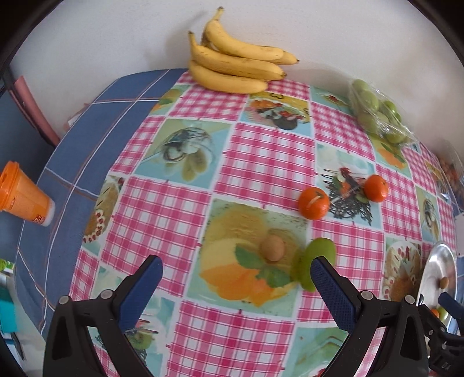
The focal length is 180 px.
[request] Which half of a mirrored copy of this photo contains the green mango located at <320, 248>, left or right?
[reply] left
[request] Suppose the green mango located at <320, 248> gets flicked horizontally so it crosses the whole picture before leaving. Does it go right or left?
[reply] left
